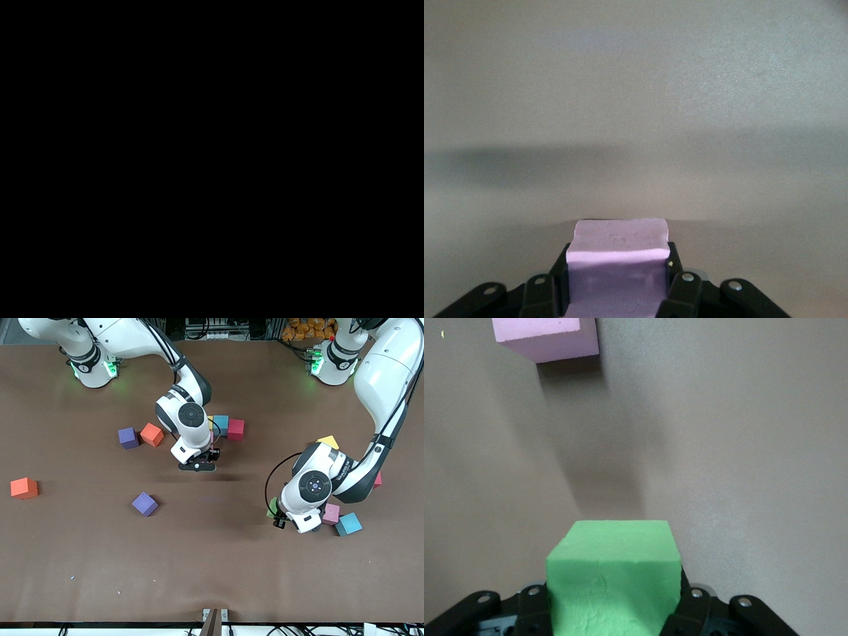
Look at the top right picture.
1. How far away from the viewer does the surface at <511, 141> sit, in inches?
That's 7.2 inches.
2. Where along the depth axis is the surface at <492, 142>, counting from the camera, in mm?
Around 183 millimeters.
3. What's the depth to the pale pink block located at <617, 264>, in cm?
About 13.2 centimeters.
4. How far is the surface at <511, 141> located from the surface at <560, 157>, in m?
Looks like 0.037 meters.
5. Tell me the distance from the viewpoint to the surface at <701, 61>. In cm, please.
Estimated at 17.1 centimeters.
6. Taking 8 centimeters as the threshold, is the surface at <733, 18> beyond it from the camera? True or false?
true
